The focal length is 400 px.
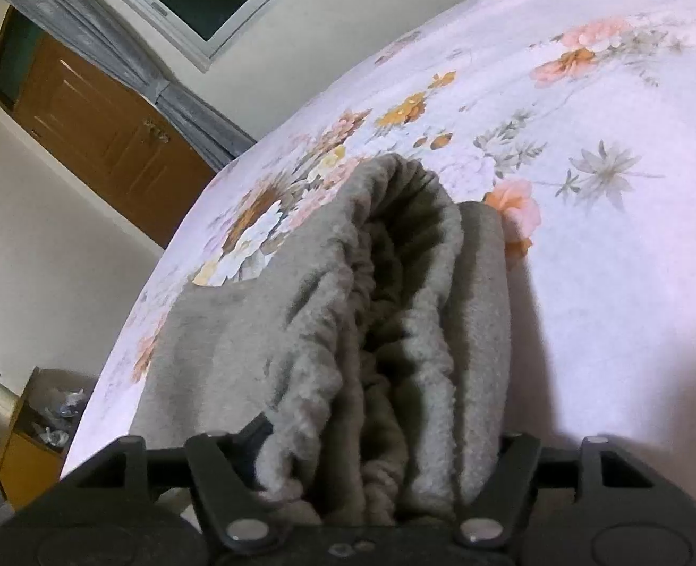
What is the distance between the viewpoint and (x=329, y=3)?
53.44 inches

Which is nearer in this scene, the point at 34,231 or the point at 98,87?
the point at 98,87

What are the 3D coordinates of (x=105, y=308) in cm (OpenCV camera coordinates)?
(-155.7, 12.4, 218.7)

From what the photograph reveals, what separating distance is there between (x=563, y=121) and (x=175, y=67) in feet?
6.526

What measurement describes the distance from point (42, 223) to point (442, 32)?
8.307 feet

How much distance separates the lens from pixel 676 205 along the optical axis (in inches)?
4.80

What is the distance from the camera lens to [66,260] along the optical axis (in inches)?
80.67

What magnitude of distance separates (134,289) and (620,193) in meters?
2.737

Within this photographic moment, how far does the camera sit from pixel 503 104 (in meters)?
0.267

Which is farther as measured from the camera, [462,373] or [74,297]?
[74,297]

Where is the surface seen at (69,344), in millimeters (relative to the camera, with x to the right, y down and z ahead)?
(-1682, 316, 1921)

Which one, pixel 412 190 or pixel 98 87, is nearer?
pixel 412 190

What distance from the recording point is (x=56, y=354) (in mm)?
1830

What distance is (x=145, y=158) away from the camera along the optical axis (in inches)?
79.44

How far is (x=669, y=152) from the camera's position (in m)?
0.136

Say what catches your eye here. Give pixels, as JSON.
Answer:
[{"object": "gathered waistband", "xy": [403, 292]}]

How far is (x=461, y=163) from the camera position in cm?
25.4

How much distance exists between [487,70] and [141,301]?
2.689 feet
